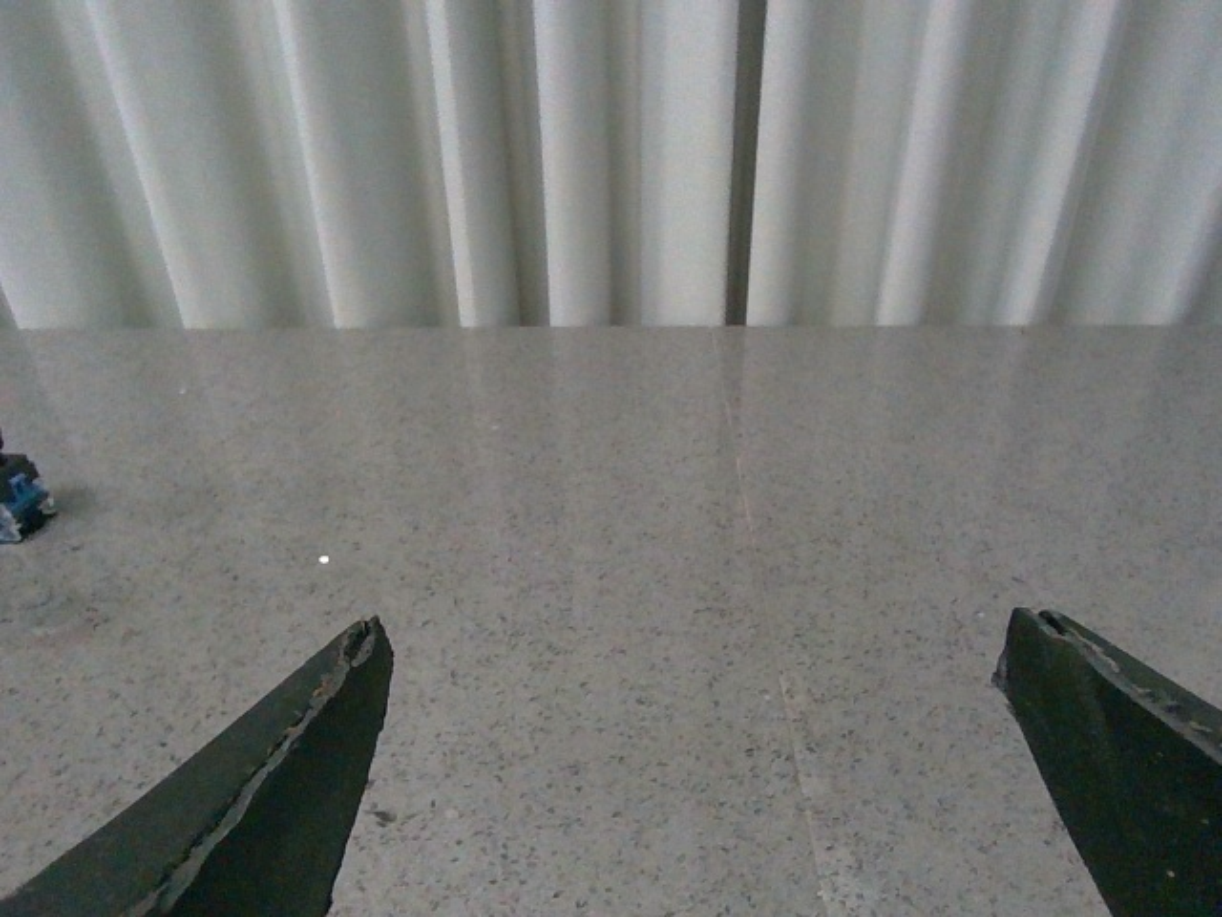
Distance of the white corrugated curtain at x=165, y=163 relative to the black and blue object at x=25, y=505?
Best guess: 0.369 meters.

